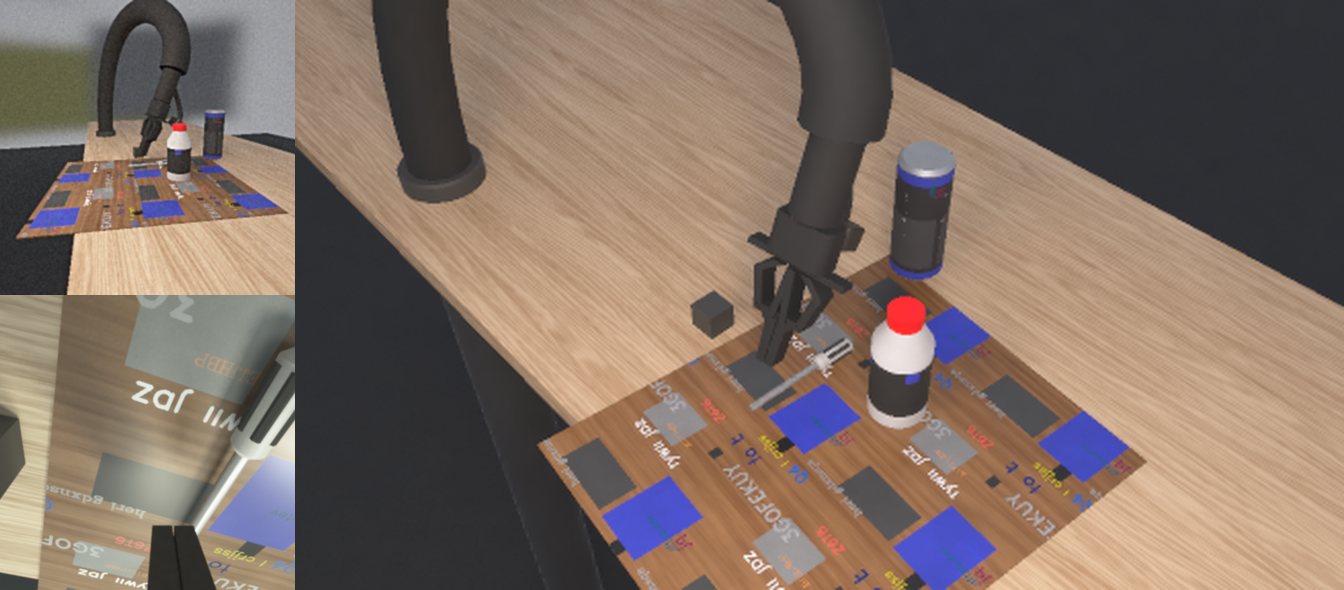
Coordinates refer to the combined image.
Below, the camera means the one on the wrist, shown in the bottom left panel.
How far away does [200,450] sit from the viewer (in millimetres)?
111

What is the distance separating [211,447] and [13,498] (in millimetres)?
118

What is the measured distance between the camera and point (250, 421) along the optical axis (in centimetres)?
8.7

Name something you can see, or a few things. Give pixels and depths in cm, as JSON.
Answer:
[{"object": "screwdriver", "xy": [267, 418], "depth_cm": 8.1}]

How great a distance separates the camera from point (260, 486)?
0.398 feet

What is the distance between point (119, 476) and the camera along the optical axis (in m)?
0.127

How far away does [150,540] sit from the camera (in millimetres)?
159

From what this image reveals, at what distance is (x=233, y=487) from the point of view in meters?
0.123

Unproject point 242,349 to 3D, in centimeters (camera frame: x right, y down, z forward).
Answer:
(3.2, -3.1, 8.4)

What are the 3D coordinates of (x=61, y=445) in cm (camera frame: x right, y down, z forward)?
(-4.0, 0.2, 11.8)

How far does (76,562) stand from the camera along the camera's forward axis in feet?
0.612

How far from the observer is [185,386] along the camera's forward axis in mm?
94

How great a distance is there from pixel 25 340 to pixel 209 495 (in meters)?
0.098

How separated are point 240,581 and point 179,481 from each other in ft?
0.362
